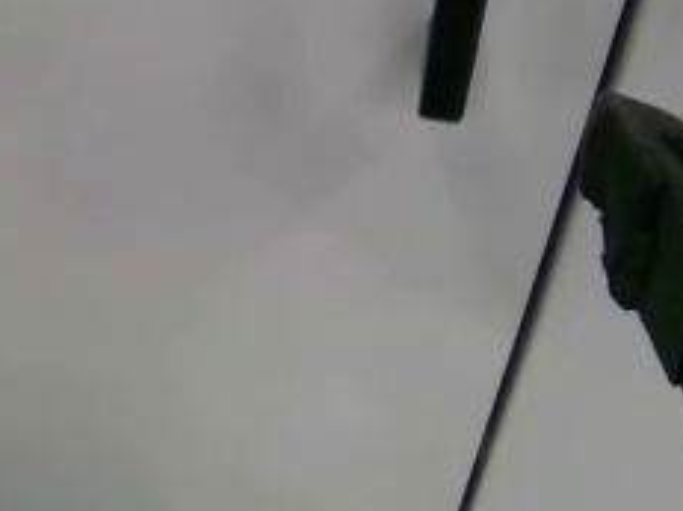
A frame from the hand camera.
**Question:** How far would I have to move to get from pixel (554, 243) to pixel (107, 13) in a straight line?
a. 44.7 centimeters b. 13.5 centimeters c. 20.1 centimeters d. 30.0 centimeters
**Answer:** b

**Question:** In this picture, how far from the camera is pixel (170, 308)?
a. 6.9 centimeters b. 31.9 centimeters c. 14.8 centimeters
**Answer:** b

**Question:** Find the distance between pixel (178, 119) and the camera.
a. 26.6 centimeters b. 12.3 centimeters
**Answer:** a

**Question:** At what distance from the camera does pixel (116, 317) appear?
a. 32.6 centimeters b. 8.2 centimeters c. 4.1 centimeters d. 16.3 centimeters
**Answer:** a

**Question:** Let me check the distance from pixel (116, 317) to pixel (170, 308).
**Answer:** 2.2 centimeters

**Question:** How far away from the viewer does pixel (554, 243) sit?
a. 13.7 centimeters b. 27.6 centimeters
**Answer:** b

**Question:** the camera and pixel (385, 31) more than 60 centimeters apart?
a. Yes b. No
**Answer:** b

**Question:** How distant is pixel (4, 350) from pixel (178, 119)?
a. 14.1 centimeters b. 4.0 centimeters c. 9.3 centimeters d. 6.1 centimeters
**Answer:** a

